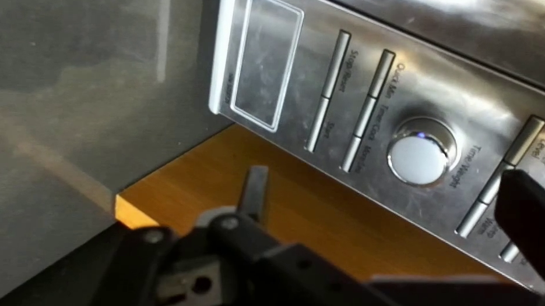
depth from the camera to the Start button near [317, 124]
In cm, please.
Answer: That's 21.6cm.
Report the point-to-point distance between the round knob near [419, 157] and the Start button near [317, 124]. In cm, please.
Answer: Best guess: 5.9cm.
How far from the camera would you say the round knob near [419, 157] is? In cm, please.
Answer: Somewhere near 17.4cm.
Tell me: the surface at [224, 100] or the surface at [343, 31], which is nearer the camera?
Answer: The surface at [343, 31], by the look of it.
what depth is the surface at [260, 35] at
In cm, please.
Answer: Roughly 21.5cm.
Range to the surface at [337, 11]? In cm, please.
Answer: Somewhere near 18.5cm.
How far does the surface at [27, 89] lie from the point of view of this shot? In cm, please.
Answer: Roughly 17.6cm.
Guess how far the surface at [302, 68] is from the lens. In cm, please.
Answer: Somewhere near 20.8cm.
